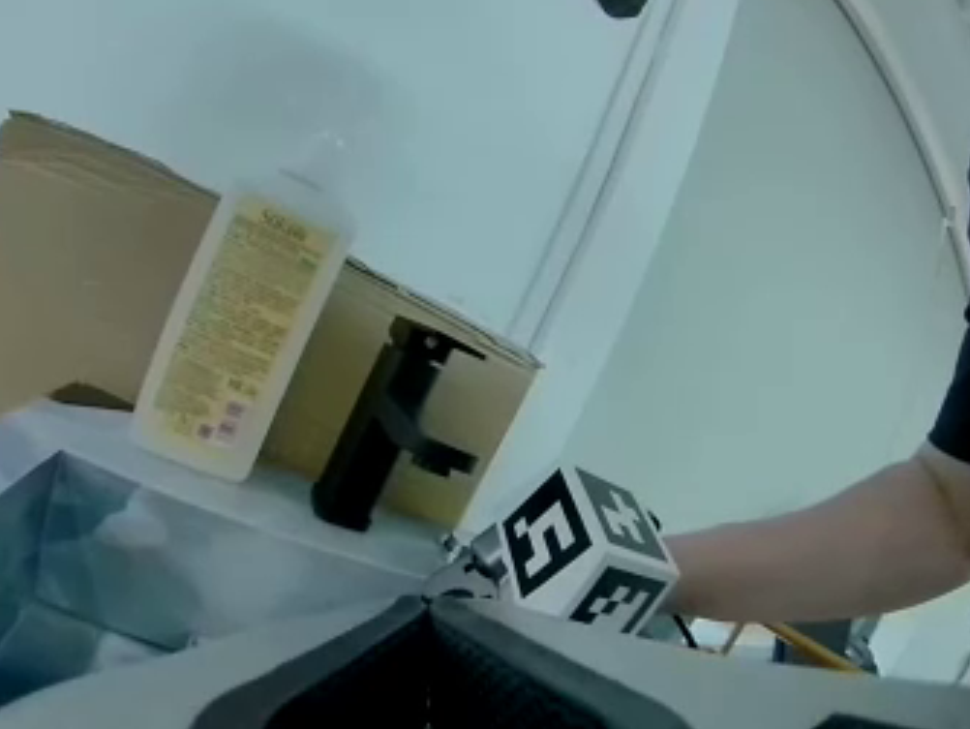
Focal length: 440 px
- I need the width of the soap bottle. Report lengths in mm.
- 93 mm.
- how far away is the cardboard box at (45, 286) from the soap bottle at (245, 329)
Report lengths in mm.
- 246 mm.
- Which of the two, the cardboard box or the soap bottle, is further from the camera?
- The cardboard box.
